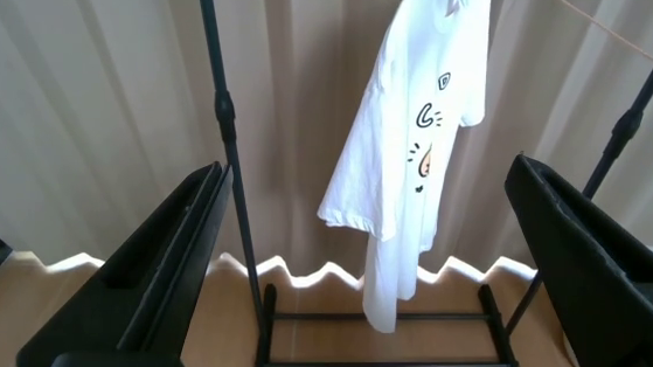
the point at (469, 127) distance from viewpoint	1.038 m.
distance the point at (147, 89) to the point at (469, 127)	0.851 m.
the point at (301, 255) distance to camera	1.355 m.
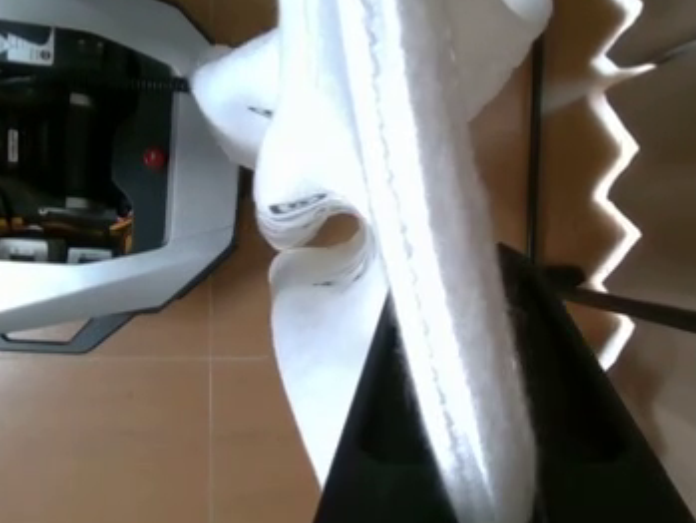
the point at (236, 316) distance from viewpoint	1.281 m.
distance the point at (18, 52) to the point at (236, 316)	0.572 m.
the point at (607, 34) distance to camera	1.325 m.
